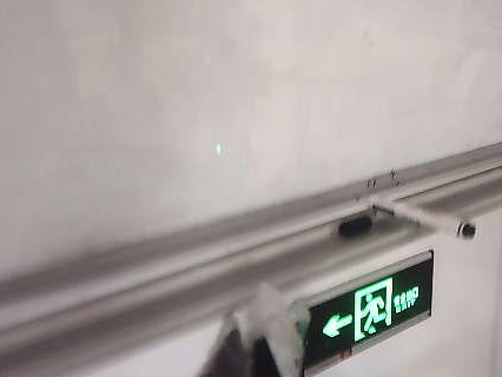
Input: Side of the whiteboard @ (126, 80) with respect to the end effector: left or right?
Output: Left.
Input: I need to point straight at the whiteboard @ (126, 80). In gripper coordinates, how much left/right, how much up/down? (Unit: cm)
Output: 11.4 centimetres to the left, 7.4 centimetres down.
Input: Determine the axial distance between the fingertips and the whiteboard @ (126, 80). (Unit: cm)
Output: 28.6 centimetres.
